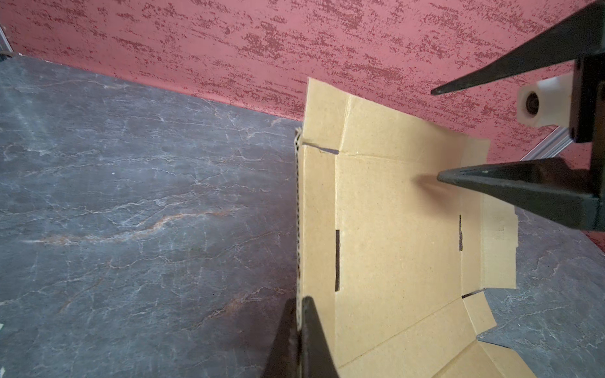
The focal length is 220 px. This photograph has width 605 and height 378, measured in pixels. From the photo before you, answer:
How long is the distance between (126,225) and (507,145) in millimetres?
836

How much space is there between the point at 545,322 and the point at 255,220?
15.65 inches

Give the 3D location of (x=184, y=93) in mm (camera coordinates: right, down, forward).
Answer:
(-234, -176, 427)

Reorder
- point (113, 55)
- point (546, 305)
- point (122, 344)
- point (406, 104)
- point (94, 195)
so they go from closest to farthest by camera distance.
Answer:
point (122, 344)
point (94, 195)
point (546, 305)
point (113, 55)
point (406, 104)

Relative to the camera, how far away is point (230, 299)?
20.3 cm

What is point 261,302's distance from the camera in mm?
209

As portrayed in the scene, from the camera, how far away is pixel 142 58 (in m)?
0.393

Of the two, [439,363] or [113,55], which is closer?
[439,363]

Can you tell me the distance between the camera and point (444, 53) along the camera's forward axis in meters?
0.423

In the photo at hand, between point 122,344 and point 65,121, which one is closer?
point 122,344

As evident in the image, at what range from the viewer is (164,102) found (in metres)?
0.373

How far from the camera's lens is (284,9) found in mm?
358

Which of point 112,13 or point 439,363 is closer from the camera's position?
point 439,363

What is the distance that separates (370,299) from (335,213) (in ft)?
0.195

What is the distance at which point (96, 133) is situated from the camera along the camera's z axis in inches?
11.28

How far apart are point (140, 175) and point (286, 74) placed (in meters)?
0.305

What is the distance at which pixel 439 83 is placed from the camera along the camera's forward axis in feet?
1.516

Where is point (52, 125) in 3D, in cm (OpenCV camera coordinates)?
(-32.1, -7.6, 27.3)

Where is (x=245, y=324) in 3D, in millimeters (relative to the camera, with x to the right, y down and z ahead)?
(-51, 111, 194)

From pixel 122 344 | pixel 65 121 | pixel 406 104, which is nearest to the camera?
pixel 122 344

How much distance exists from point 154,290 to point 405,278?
0.208m

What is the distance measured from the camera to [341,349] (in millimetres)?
123

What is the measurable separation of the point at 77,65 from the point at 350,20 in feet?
1.641
